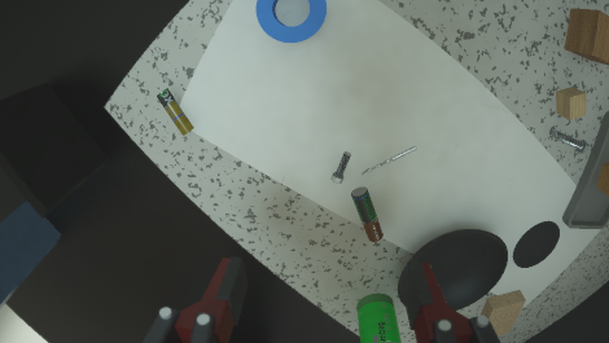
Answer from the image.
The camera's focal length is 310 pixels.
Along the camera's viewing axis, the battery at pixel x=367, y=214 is 325 mm out.
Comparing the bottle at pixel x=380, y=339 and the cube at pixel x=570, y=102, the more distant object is the bottle.
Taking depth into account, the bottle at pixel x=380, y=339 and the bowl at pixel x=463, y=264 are 150 mm apart.
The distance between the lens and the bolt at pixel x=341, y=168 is 312 mm.
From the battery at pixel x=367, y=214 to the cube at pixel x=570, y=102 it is 261 mm.
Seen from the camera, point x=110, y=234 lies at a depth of 1550 mm.
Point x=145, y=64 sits 281 mm from the camera.
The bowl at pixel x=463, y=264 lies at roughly 375 mm from the camera.
